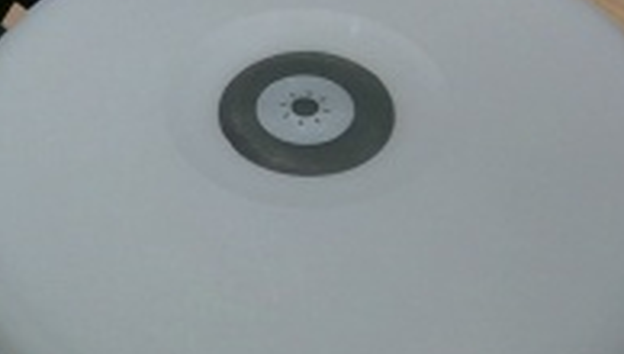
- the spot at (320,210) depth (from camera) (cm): 6.2
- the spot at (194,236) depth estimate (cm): 6.0
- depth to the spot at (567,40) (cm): 7.8
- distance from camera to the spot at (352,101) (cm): 7.1
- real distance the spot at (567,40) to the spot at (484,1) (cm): 1.0
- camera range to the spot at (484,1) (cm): 8.1
